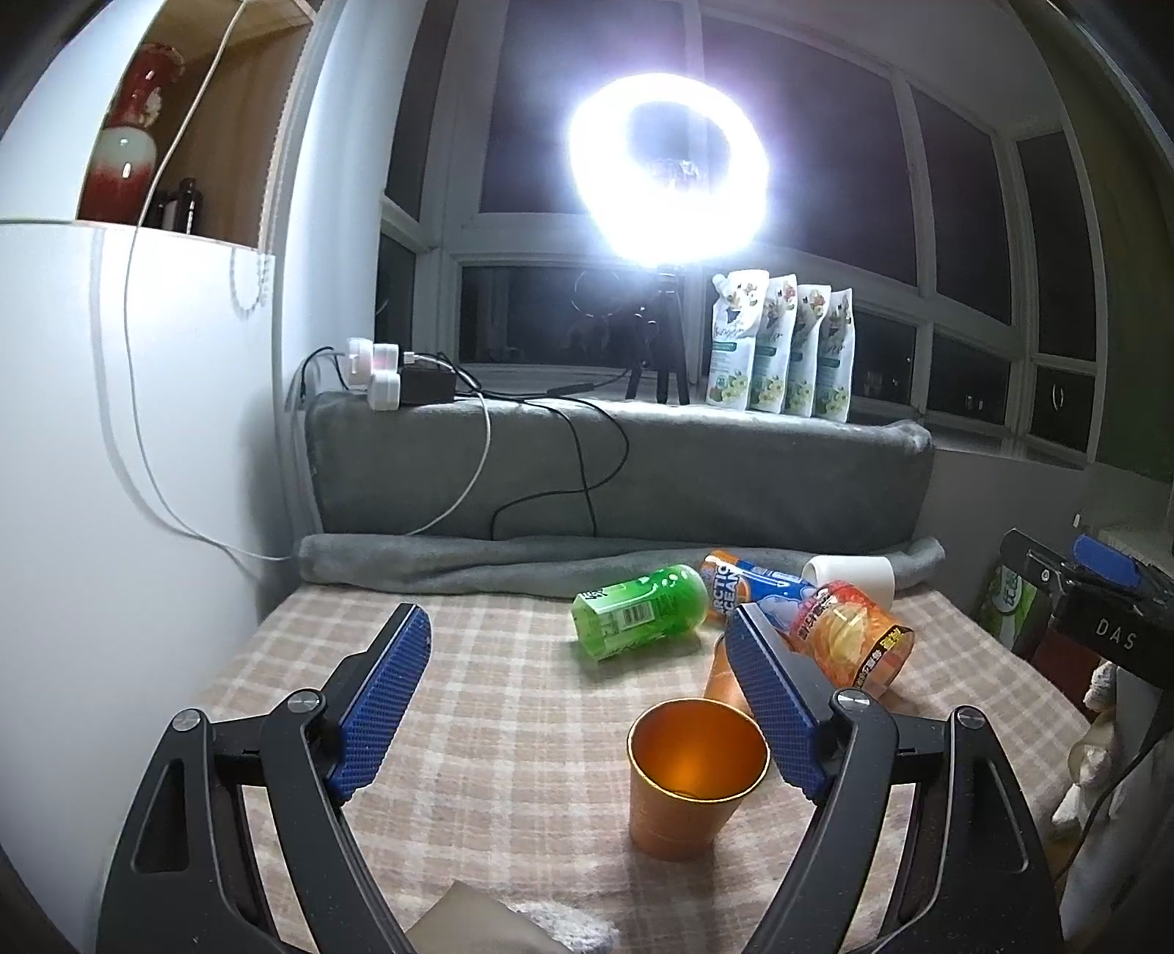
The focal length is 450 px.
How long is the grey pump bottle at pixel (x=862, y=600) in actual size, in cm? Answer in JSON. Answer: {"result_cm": null}
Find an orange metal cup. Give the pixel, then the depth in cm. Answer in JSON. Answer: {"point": [693, 778], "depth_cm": 22.4}
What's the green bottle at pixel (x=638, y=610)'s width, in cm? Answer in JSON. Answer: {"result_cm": 5.9}
